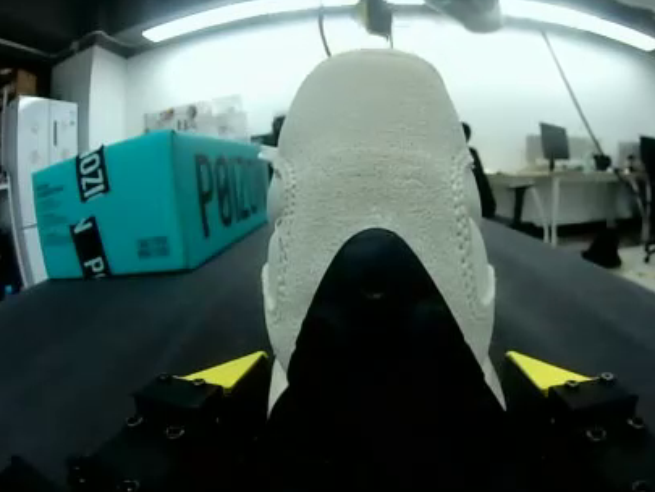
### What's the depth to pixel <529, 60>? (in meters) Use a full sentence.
Pixel <529, 60> appears at a camera distance of 2.83 m.

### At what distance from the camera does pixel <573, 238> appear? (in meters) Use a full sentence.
As far as I can tell, pixel <573, 238> is 2.97 m from the camera.

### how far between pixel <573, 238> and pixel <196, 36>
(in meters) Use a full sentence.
A straight line from pixel <573, 238> to pixel <196, 36> would be 4.70 m long.

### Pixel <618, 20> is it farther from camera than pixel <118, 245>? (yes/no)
yes

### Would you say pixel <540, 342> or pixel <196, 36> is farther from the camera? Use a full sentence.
Given pixel <540, 342> and pixel <196, 36>, the farther one from the lens is pixel <196, 36>.

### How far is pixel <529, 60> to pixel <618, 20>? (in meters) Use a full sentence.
The distance of pixel <529, 60> from pixel <618, 20> is about 1.30 m.

